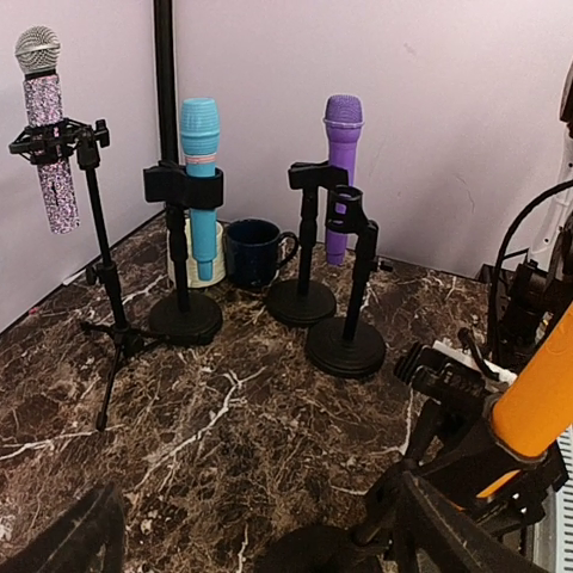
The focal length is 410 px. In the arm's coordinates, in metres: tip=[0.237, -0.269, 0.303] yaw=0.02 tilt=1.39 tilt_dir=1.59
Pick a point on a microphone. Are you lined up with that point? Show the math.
Microphone: pixel (38, 44)
Going straight down, the gripper lands: below the picture
Offset right in the picture: about -0.218 m
Offset up in the picture: about 0.363 m
Picture right, in the arm's axes = (cos(yaw), sin(yaw)) = (cos(0.02), sin(0.02)) = (1.000, 0.020)
Picture up, in the arm's axes = (-sin(yaw), cos(yaw)) = (-0.020, 1.000)
Move = offset right * picture right + offset up * picture up = -0.218 * (1.000, 0.020) + 0.363 * (-0.020, 1.000) = (-0.225, 0.359) m
New position = tip + move = (0.237, -0.269) + (-0.225, 0.359) = (0.012, 0.090) m
Distance to move = sqrt((-0.225)^2 + 0.359^2) = 0.424 m
Lined up (within 0.02 m)? 0.424 >= 0.02, so no
